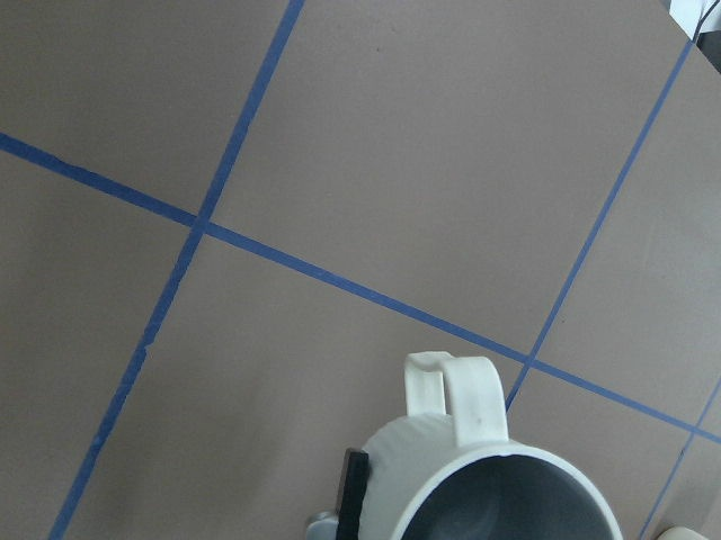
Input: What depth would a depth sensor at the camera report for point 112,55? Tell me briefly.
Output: The distance between the lens and point 112,55 is 0.343 m.
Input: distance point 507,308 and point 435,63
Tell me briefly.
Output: The estimated distance from point 435,63 to point 507,308 is 0.260 m.
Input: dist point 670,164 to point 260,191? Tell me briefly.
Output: In the real scene, point 670,164 and point 260,191 are separated by 0.492 m, point to point.
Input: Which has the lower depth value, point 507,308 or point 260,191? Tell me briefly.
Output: Of point 260,191 and point 507,308, the one nearer the lens is point 260,191.
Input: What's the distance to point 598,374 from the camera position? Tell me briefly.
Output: Point 598,374 lies at roughly 0.653 m from the camera.
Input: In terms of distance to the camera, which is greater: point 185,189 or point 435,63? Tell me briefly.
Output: For point 185,189 versus point 435,63, the deeper object is point 435,63.
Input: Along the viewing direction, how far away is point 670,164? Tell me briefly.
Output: Relative to the camera, point 670,164 sits at a depth of 0.615 m.
